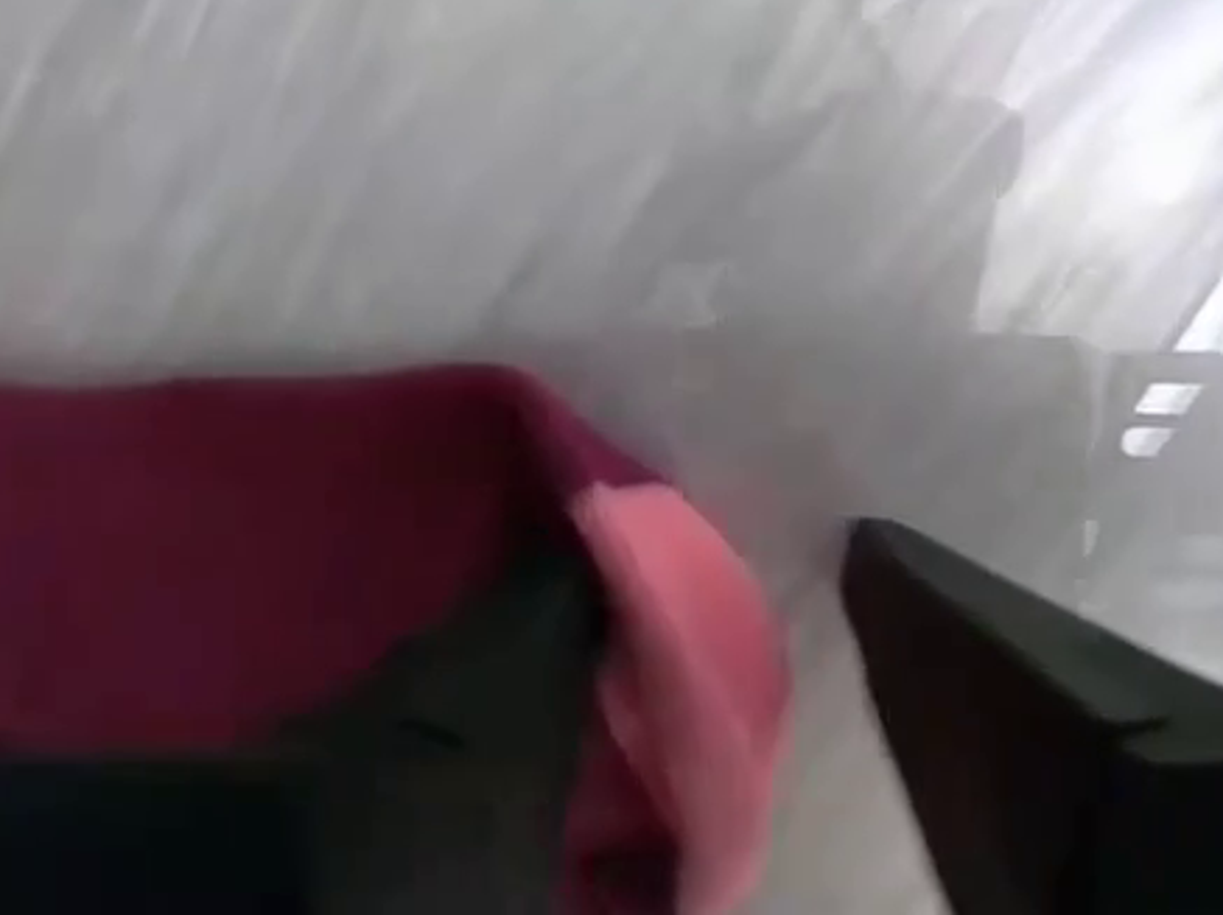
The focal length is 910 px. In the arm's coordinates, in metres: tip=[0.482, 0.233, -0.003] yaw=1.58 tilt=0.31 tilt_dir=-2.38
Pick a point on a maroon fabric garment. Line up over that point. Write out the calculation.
Maroon fabric garment: at (99, 569)
Spot straight below the gripper: (722, 564)
Error right in the image ≈ -0.078 m
Error up in the image ≈ -0.002 m
Image right, in the arm's axes = (cos(yaw), sin(yaw)) = (cos(1.58), sin(1.58)) = (-0.009, 1.000)
Image up, in the arm's axes = (-sin(yaw), cos(yaw)) = (-1.000, -0.009)
Move = error right * image right + error up * image up = -0.078 * (-0.009, 1.000) + (-0.002) * (-1.000, -0.009) = (0.003, -0.078) m
Goal = tip + move = (0.482, 0.233) + (0.003, -0.078) = (0.485, 0.155) m
Length of the move = sqrt(0.003^2 + (-0.078)^2) = 0.078 m
Already lined up (within 0.02 m)? 0.078 >= 0.02, so no
